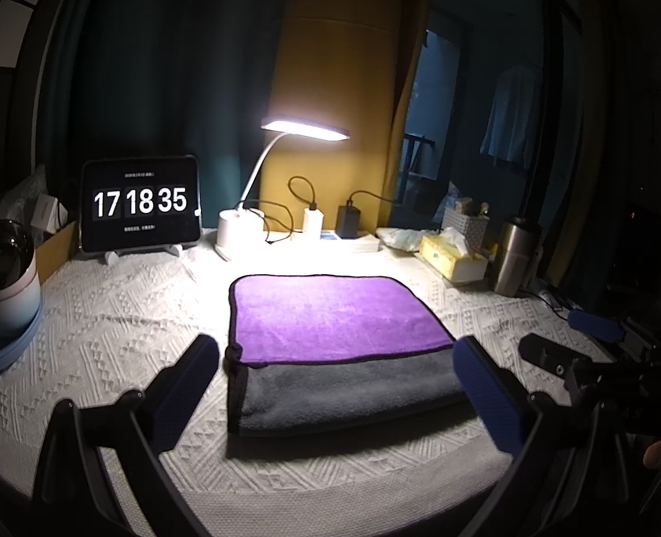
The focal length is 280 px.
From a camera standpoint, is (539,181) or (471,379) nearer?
(471,379)

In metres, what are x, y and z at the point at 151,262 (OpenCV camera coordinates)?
(-0.322, -0.009, 0.434)

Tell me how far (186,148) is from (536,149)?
4.428 ft

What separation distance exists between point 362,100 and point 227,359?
0.53 m

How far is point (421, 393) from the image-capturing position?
259mm

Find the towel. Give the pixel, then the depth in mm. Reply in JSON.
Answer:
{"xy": [336, 325], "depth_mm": 380}

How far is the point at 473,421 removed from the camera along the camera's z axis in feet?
0.82

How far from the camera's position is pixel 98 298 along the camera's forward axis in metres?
0.31

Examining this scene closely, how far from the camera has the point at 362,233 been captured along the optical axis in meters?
0.68

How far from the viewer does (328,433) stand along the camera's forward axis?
0.23 m

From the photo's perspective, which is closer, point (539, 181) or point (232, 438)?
point (232, 438)

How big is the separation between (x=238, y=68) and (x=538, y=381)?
0.76 m

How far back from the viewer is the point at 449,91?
78.62 inches

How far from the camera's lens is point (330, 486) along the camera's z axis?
0.590ft

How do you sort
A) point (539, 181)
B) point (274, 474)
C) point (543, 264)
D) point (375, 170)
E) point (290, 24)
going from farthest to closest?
point (543, 264), point (539, 181), point (375, 170), point (290, 24), point (274, 474)

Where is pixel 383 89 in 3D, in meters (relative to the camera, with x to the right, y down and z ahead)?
(0.110, -0.375, 0.497)

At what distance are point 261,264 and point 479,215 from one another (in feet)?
1.88

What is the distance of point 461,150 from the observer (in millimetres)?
2106
